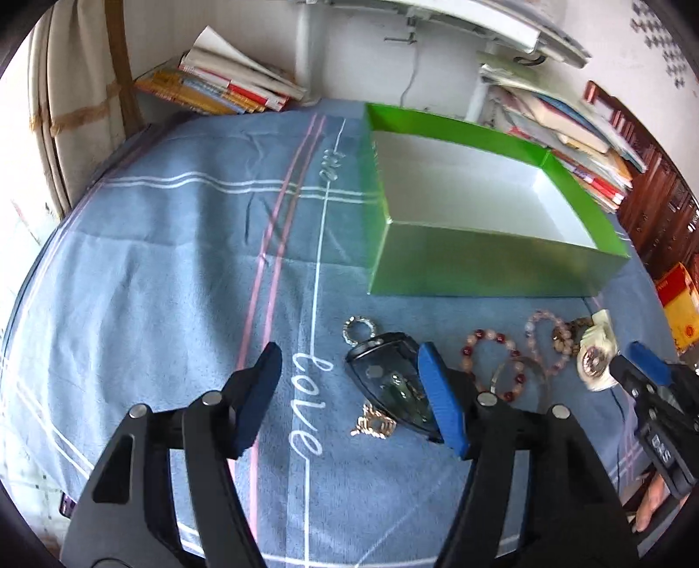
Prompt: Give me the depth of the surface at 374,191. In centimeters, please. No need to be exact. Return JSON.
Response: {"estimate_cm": 18}

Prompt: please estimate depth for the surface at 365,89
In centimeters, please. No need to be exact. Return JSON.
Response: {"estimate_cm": 47}

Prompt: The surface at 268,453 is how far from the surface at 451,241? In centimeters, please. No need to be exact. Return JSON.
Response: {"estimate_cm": 16}

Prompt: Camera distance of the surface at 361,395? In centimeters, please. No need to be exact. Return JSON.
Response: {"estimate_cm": 16}

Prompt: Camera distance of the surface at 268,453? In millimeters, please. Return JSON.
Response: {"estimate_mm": 126}

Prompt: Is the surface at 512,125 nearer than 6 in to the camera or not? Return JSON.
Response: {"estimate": false}

